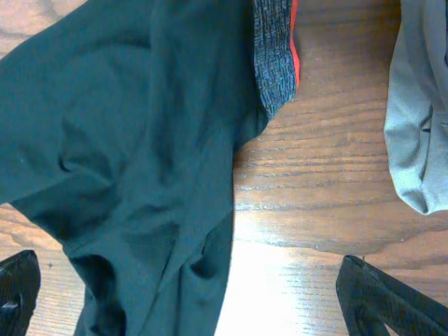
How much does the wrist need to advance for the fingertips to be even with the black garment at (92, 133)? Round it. 20 cm
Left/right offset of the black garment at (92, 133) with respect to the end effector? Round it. left 9 cm
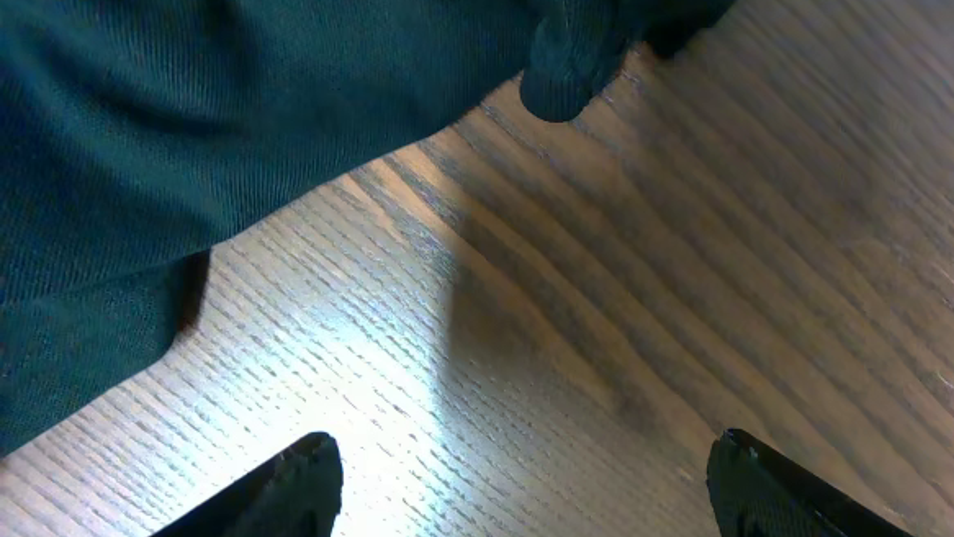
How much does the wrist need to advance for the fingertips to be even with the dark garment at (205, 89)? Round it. 6 cm
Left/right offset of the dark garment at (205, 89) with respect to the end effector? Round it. left 7 cm
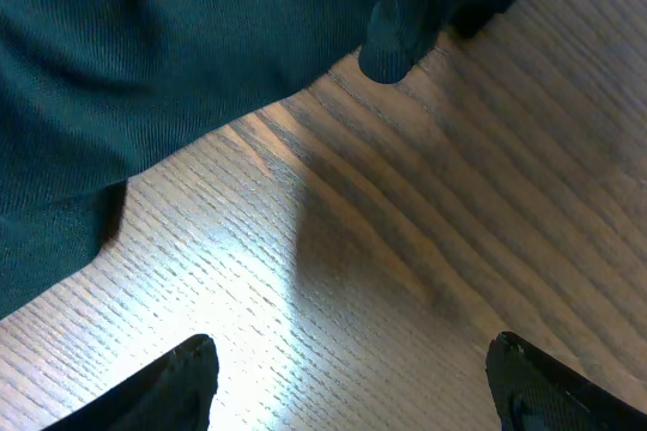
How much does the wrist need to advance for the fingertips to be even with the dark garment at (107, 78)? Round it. 5 cm
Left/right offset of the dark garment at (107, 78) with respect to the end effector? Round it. left 8 cm
